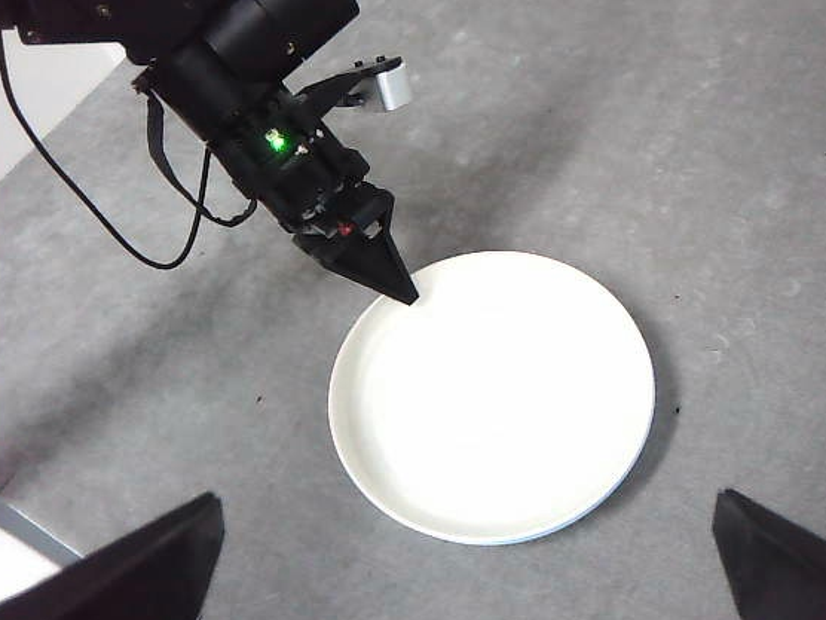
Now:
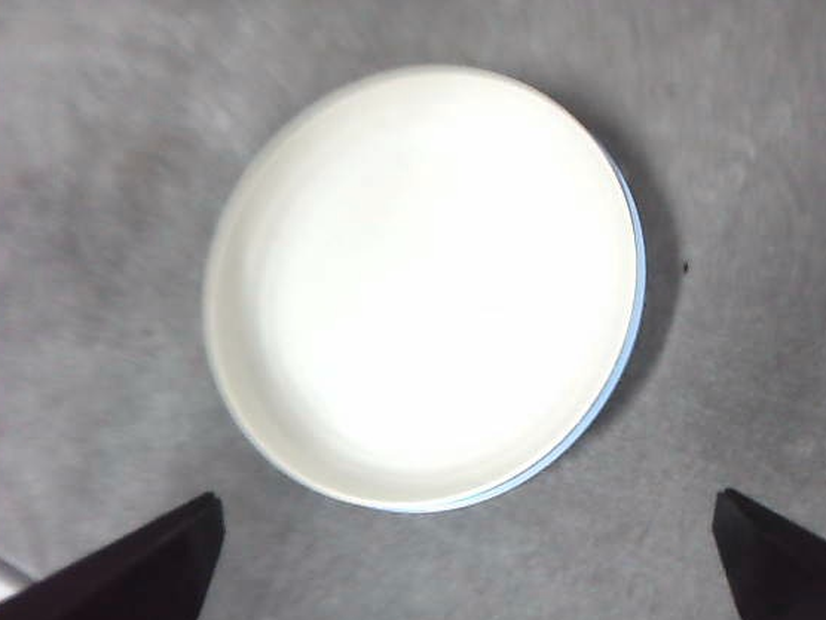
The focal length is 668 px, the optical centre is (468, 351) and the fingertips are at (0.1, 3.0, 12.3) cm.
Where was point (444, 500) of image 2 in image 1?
[486, 539]
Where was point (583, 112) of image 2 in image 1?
[618, 297]
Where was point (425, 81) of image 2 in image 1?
[504, 259]
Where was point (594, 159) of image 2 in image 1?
[627, 326]
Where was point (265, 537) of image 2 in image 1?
[332, 563]
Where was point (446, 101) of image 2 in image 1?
[515, 273]
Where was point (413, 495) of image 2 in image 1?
[462, 534]
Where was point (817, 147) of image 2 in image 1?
[769, 348]
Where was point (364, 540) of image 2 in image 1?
[416, 573]
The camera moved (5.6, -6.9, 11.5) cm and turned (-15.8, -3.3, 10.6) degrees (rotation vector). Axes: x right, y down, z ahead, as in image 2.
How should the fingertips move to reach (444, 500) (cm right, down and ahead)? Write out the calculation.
In image 1: (486, 539)
Lens distortion: small
With the camera's turn undone = (486, 539) rotated by (15.8, 3.3, -10.6) degrees = (540, 342)
Parallax in y = 342 - 500 = -158 px
Pixels from centre = 342 - 351 = -9 px
Depth = (focal length * move down - pixels from centre * move ahead) / parallax = (668 * (-6.9) - (-9) * 11.5) / (-158) = (-4609.2 - (-103.5)) / (-158) = -4505.7 / (-158) = 28.5 cm
Right of the camera = (x - centre x) * depth / focal length = (444 - 468) * 28.5 / 668 = -1.0 cm
Down from the camera = (y - centre y) * depth / focal length = (500 - 351) * 28.5 / 668 = 6.4 cm
Offset = (right, down, depth) - fingertips = (-1.0, 6.4, 28.5) - (0.1, 3.0, 12.3) = (-1.1, 3.4, 16.2) cm
Between the fingers? no
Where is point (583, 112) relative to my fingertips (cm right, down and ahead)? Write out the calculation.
In image 1: (618, 297)
Lens distortion: small
With the camera's turn undone = (618, 297) rotated by (15.8, 3.3, -10.6) degrees = (639, 67)
Parallax in x = 639 - 583 = 56 px
Pixels from centre = 639 - 468 = 171 px
Depth = (focal length * move right - pixels from centre * move ahead) / parallax = (668 * 5.6 - 171 * 11.5) / 56 = (3740.8 - 1966.5) / 56 = 1774.3 / 56 = 31.7 cm
Right of the camera = (x - centre x) * depth / focal length = (583 - 468) * 31.7 / 668 = 5.5 cm
Down from the camera = (y - centre y) * depth / focal length = (112 - 351) * 31.7 / 668 = -11.3 cm
Offset = (right, down, depth) - fingertips = (5.5, -11.3, 31.7) - (0.1, 3.0, 12.3) = (5.4, -14.3, 19.4) cm
Between the fingers? no
